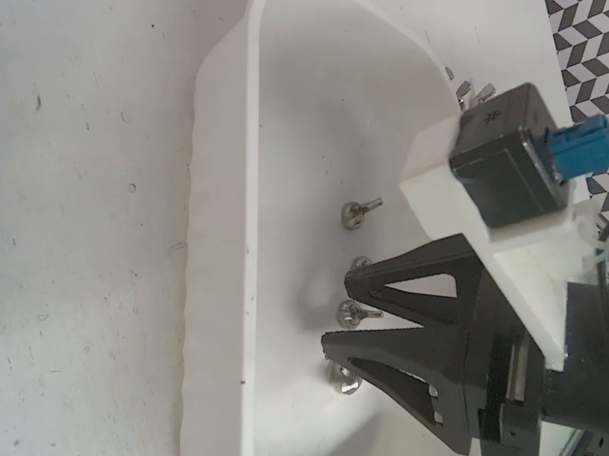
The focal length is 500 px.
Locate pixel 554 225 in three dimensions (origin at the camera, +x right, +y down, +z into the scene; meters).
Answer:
(0.076, -0.001, 0.154)

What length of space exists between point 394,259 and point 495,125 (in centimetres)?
11.8

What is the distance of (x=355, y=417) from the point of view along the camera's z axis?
0.291 meters

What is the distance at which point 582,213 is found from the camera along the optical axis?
160 millimetres

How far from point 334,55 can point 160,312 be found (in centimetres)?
16.5

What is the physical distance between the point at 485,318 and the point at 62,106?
0.623 ft

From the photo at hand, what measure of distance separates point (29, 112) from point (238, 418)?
5.27 inches

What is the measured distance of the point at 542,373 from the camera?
193mm

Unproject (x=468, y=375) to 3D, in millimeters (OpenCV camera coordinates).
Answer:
(64, 53, 199)

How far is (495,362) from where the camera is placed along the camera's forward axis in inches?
7.84

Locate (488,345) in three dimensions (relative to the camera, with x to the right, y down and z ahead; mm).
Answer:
(72, 43, 201)

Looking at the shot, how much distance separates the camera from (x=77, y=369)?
19.4 centimetres

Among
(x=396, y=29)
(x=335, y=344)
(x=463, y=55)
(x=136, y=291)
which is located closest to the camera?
(x=136, y=291)

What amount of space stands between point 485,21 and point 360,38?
277 millimetres

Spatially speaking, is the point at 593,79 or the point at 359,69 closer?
the point at 359,69

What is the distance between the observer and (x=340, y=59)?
28.8 centimetres

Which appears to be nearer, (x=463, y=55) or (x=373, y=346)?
(x=373, y=346)

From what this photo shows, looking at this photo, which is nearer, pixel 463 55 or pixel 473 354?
pixel 473 354

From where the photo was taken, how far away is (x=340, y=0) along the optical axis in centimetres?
23.8

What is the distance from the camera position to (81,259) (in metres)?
0.198

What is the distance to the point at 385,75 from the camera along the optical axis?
300 mm

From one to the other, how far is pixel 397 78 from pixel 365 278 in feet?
0.386

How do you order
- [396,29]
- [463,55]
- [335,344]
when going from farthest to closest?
[463,55] > [396,29] > [335,344]
